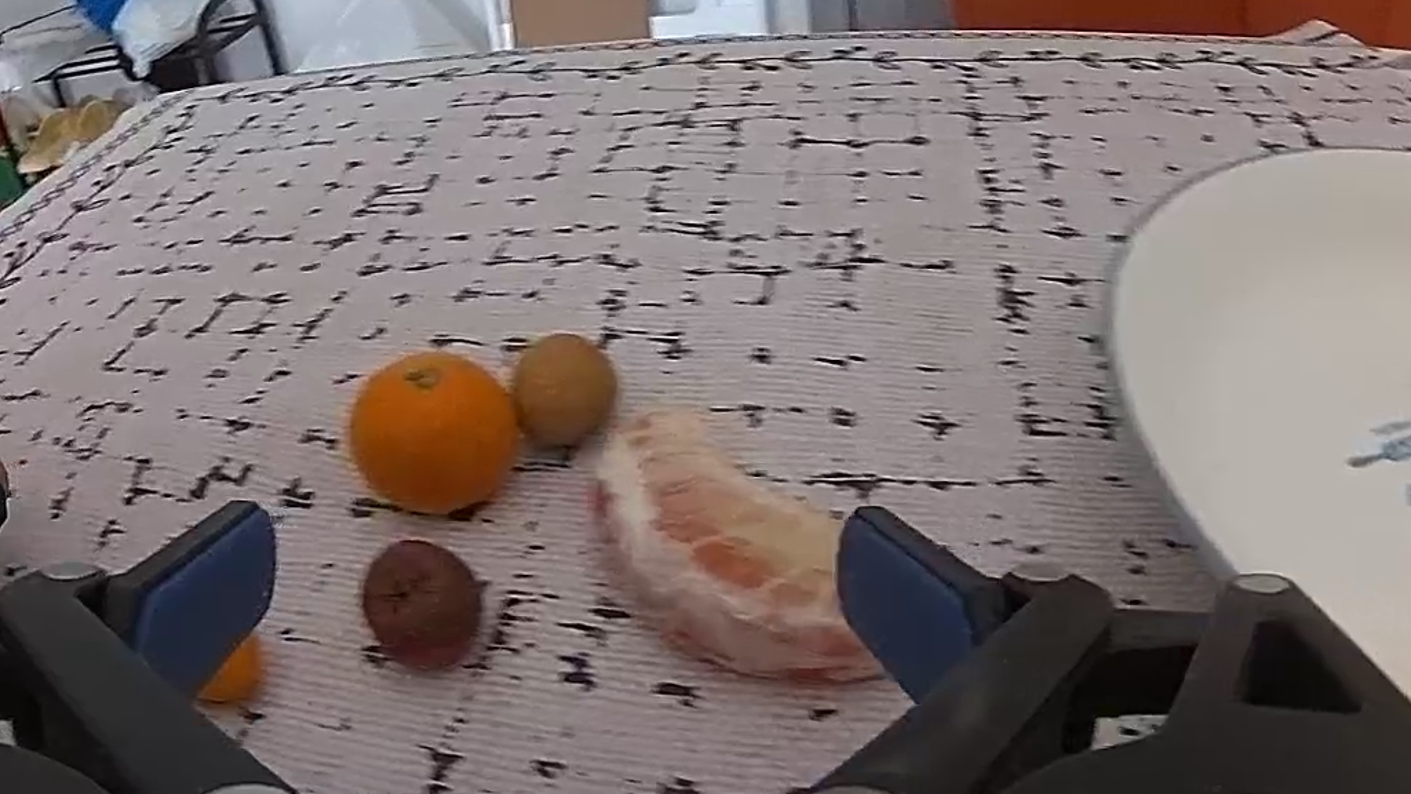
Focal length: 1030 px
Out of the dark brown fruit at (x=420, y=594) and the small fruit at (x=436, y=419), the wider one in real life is the small fruit.
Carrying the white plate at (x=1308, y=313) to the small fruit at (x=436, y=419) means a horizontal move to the left in the frame.
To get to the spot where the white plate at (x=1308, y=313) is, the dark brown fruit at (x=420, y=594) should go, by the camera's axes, 0.220 metres right, 0.051 metres up and 0.022 metres forward.
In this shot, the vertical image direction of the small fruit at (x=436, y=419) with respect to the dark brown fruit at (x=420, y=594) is up.
